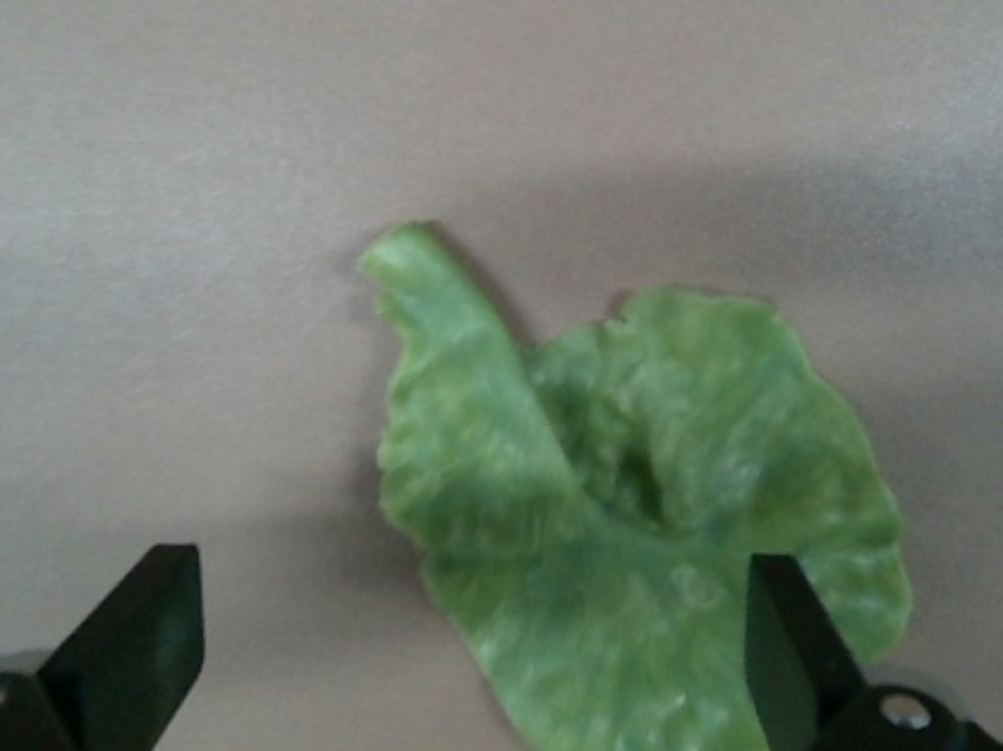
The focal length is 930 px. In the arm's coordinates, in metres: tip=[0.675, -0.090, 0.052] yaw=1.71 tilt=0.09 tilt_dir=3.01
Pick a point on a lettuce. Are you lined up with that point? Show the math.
Lettuce: at (587, 486)
Going straight down, the gripper lands at: (483, 527)
Offset right in the image ≈ 0.023 m
Offset up in the image ≈ 0.008 m
Image right, in the arm's axes = (cos(yaw), sin(yaw)) = (cos(1.71), sin(1.71)) = (-0.139, 0.990)
Image up, in the arm's axes = (-sin(yaw), cos(yaw)) = (-0.990, -0.139)
Move = offset right × image right + offset up × image up = 0.023 × (-0.139, 0.990) + 0.008 × (-0.990, -0.139) = (-0.011, 0.022) m
Target = tip + move = (0.675, -0.090) + (-0.011, 0.022) = (0.664, -0.068) m
Length of the move = √((-0.011)² + 0.022²) = 0.025 m
Lined up (within 0.02 m)? 0.025 ≥ 0.02, so no
